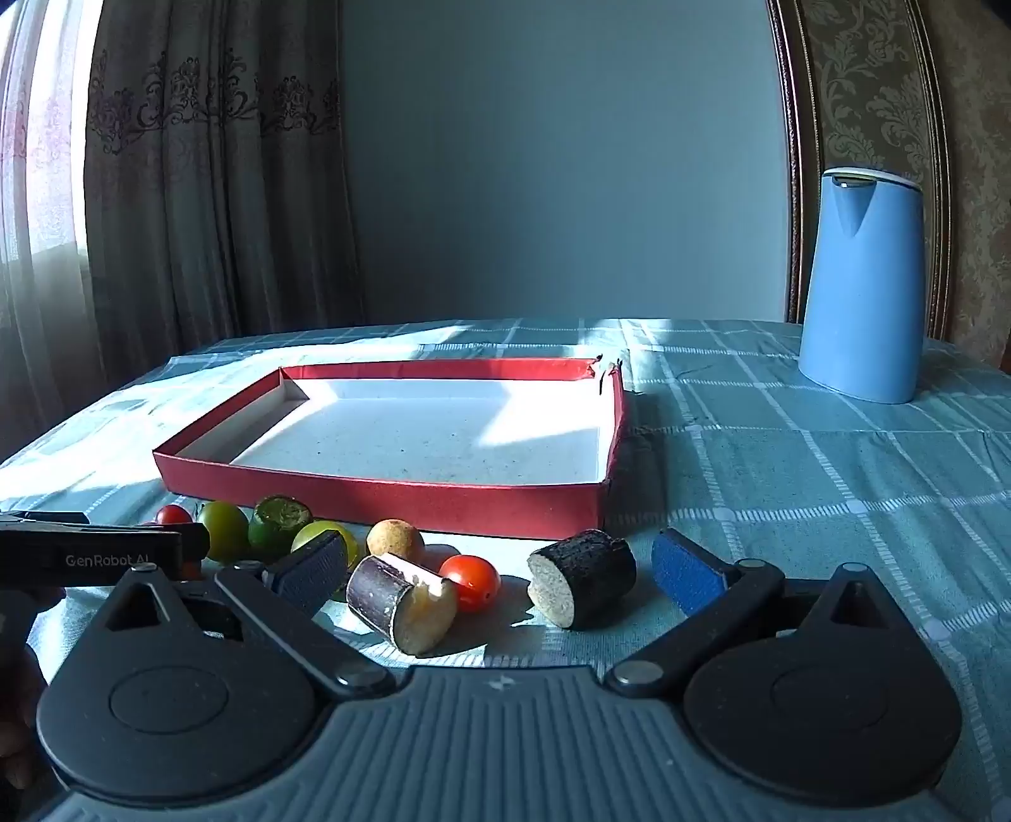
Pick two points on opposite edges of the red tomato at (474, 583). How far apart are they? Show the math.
Actual size ≈ 2.5 cm
Edges: (458, 555), (487, 605)
Size in pixels = √((487 − 458)² + (605 − 555)²) = 58 px
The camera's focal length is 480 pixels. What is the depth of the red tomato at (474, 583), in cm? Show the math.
Distance from the camera = focal length × actual size ÷ size in pixels = 480 × 2.5 ÷ 58 = 20.7 cm
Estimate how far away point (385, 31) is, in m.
1.046
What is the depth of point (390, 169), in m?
1.226
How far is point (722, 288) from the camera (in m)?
1.011
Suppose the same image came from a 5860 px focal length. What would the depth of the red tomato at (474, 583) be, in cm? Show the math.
Distance from the camera = focal length × actual size ÷ size in pixels = 5860 × 2.5 ÷ 58 = 252.6 cm
